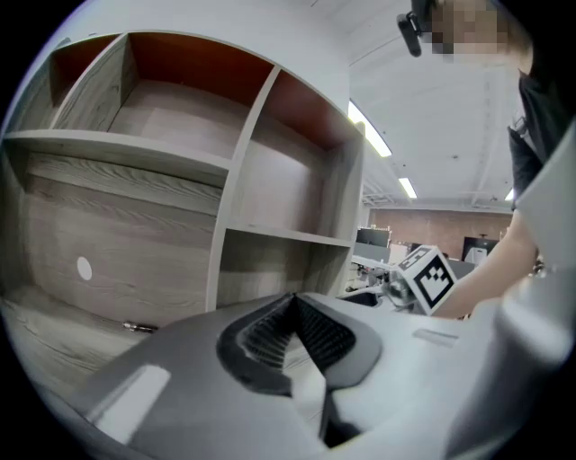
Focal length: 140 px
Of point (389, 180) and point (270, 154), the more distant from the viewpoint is point (389, 180).
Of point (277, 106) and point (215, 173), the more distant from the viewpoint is point (277, 106).
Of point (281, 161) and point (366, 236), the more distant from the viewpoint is point (366, 236).
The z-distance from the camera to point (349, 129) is 0.270 m.
